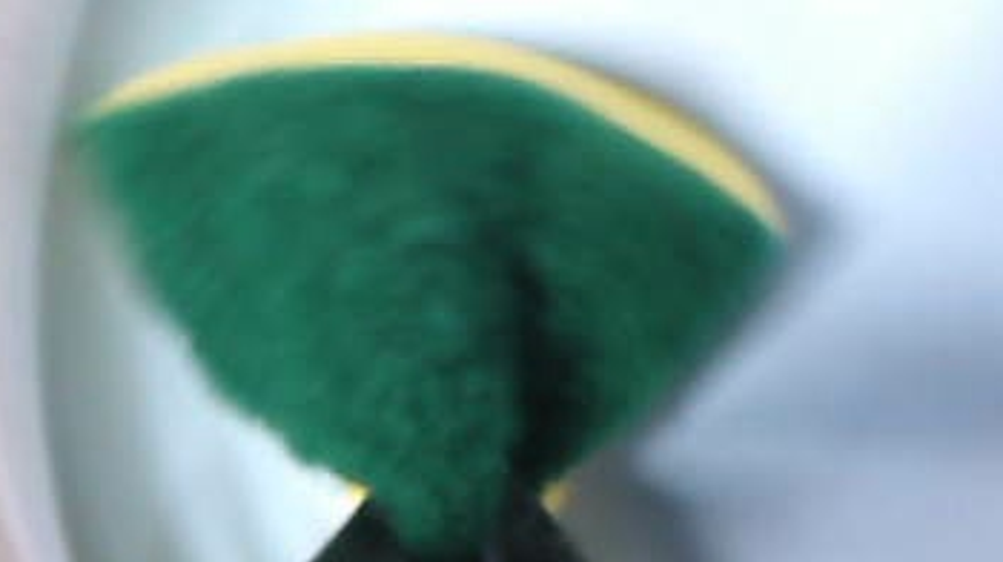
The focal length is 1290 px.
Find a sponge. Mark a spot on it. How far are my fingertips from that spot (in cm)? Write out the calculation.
Where the fingertips would meet: at (442, 512), depth: about 13.4 cm
Sponge: at (442, 253), depth: about 15.6 cm
Ahead = object depth - fingertip depth = 15.6 - 13.4 = 2.2 cm
Right of the fingertips: about 0.0 cm
Down from the fingertips: about -2.7 cm
Total distance = sqrt(ahead^2 + right^2 + down^2) = sqrt(2.2^2 + 0.0^2 + (-2.7)^2) = 3.5 cm
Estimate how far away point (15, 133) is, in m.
0.214
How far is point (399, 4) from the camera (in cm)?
19.0
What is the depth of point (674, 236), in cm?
17.2
